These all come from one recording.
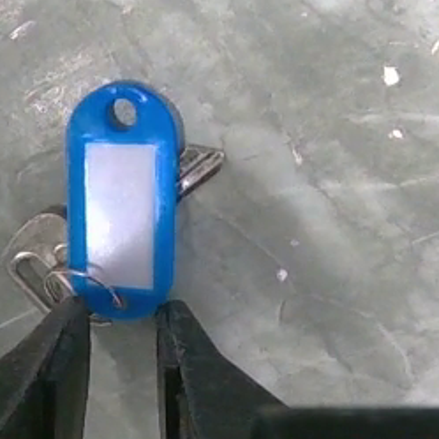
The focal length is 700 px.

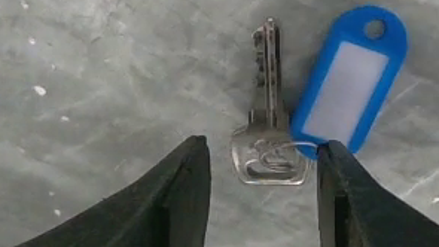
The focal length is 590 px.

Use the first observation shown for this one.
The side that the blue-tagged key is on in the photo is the left.
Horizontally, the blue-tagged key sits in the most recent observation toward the right.
